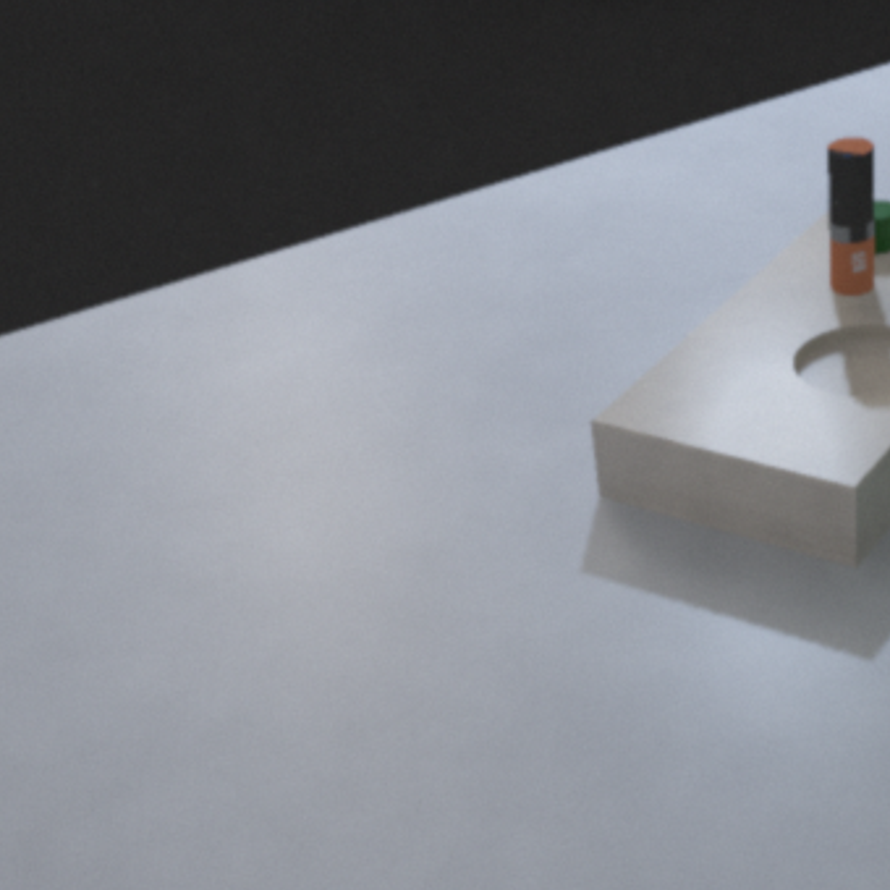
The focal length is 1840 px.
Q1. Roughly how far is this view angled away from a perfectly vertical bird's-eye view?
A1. 59°.

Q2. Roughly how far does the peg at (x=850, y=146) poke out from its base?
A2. 4.6 cm.

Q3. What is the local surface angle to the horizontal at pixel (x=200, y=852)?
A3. 0°.

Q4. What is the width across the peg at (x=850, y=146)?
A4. 1.4 cm.

